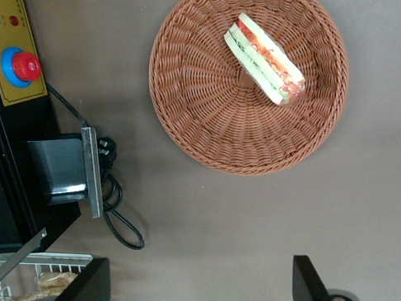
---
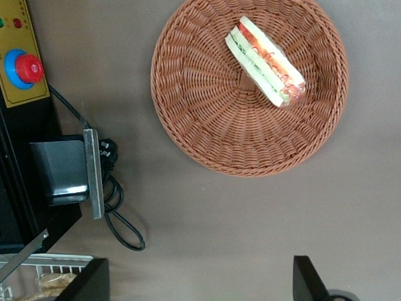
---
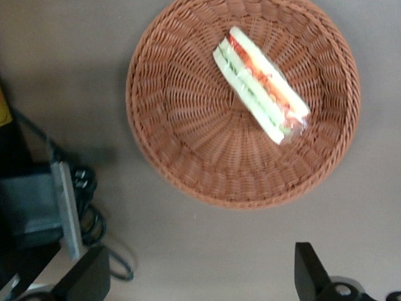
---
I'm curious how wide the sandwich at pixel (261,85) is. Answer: 5.2 centimeters.
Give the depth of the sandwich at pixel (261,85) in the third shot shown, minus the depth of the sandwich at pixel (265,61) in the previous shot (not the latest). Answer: -7.4 centimeters.
